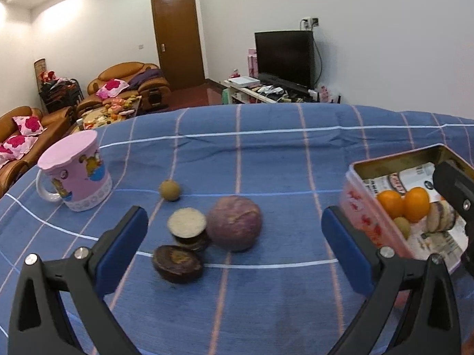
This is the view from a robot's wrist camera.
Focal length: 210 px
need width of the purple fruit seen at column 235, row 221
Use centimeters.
roughly 4.4 cm

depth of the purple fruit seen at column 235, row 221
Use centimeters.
I'd estimate 15.2 cm.

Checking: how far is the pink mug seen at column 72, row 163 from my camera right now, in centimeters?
Roughly 19.7 cm from the viewpoint.

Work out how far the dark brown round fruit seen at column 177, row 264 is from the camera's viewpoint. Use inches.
Around 5.5 in.

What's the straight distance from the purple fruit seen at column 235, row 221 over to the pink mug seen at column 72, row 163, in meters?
~0.201 m

